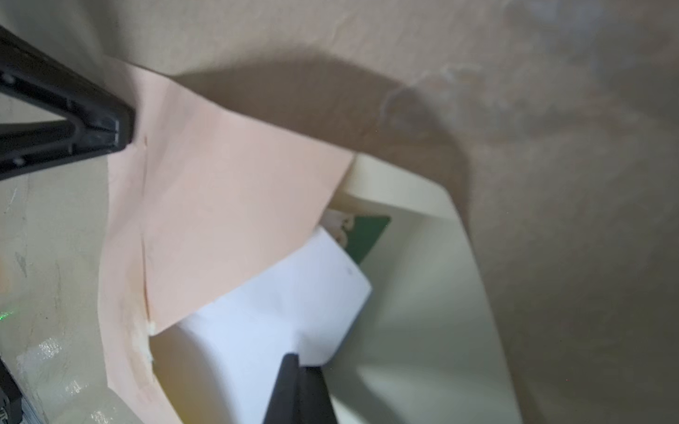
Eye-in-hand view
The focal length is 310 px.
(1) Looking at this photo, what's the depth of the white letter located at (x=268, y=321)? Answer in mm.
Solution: about 97 mm
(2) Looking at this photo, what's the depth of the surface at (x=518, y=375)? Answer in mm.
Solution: about 74 mm
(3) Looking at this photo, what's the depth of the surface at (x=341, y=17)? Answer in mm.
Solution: about 65 mm
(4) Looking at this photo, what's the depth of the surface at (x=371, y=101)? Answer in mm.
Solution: about 68 mm
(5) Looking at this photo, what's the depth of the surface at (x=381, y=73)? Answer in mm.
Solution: about 66 mm
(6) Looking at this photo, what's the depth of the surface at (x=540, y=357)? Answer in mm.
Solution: about 71 mm
